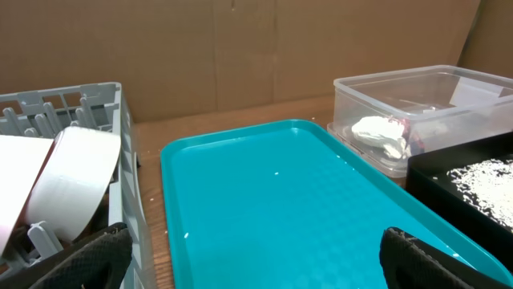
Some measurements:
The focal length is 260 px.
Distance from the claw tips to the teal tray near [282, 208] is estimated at 254 mm.
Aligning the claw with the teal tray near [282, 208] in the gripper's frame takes 33 mm to the right and 152 mm down.
